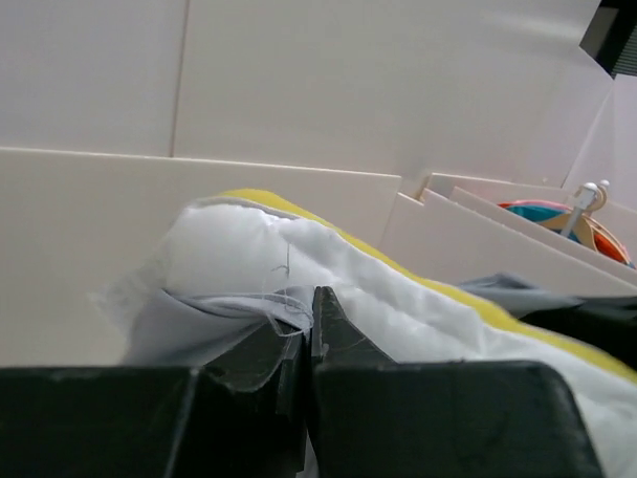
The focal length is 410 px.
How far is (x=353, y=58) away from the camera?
72.5cm

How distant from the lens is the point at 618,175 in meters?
1.705

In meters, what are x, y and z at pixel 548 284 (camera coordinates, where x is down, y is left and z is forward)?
(0.082, -0.415, 0.723)

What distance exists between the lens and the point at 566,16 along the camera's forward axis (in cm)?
116.0

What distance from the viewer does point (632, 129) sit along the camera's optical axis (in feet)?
5.486

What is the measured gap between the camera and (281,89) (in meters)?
0.657

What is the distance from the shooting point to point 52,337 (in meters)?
0.563

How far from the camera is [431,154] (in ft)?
3.294

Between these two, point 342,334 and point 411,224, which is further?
point 411,224

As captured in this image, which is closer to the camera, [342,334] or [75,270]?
[342,334]

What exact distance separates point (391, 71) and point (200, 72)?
1.295ft

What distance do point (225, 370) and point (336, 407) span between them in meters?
0.048

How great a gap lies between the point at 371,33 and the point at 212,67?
0.313 metres

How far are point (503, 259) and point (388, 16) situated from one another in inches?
19.74

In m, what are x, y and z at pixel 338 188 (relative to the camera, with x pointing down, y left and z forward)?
(-0.101, -0.041, 0.822)

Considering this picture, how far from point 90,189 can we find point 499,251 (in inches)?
27.72

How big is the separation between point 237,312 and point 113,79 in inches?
18.19

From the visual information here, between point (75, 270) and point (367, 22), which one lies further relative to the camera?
point (367, 22)

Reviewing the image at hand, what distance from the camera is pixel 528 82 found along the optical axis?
3.875 ft

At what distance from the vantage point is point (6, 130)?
454 mm

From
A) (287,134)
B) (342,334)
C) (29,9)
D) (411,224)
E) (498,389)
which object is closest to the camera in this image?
(498,389)

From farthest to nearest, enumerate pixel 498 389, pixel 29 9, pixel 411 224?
pixel 411 224 → pixel 29 9 → pixel 498 389

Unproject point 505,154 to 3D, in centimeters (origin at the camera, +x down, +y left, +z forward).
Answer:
(-26.5, -58.8, 127.5)
